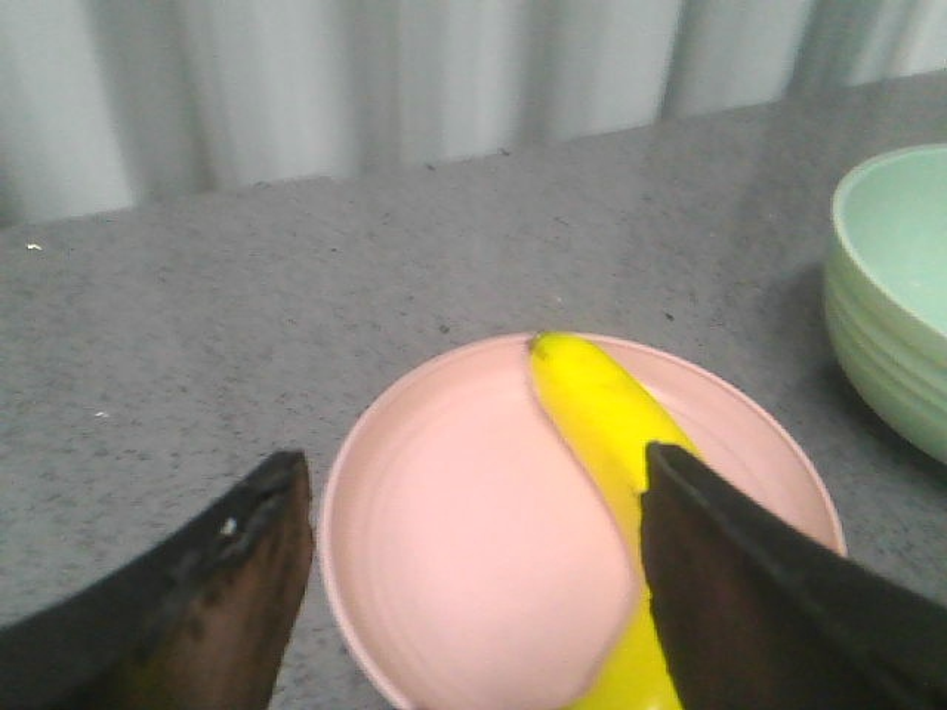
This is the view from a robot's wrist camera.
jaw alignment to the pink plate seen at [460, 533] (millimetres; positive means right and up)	[-3, -116]
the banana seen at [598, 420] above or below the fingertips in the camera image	above
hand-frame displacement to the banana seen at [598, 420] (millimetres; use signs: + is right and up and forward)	[55, -72, 173]
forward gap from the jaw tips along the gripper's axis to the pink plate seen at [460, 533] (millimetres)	157
